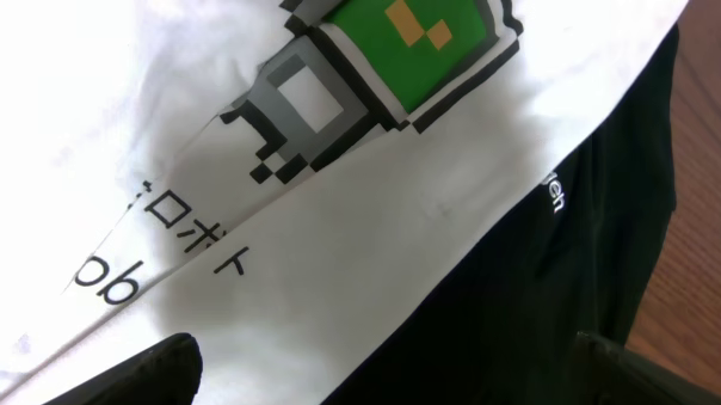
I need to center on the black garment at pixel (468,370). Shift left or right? Right.
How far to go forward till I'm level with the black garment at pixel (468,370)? 5.1 centimetres.
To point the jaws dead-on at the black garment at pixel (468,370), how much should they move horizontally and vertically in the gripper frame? 3.7 centimetres to the right, 6.2 centimetres down.
